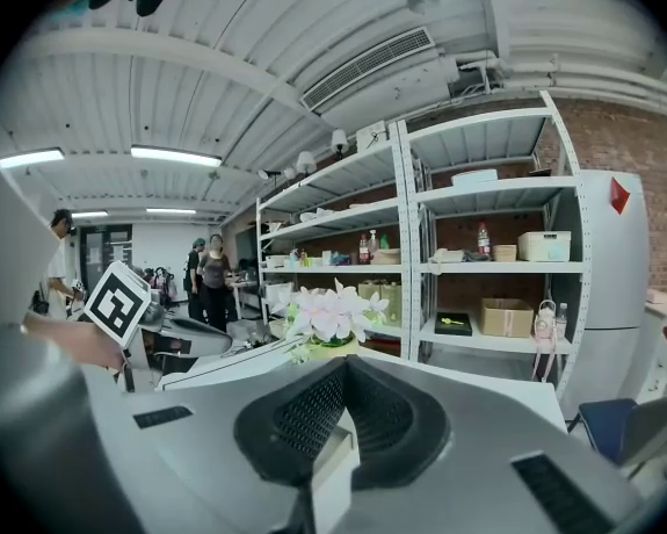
depth of point (278, 239)
(Unit: m) Use a full sentence.
Answer: Point (278, 239) sits 2.47 m from the camera.
Estimate the distance that separates point (466, 281) and the flowers seen at (331, 314). (Unit: m) Use a full sentence.
Answer: In the real scene, point (466, 281) and the flowers seen at (331, 314) are separated by 1.51 m, point to point.
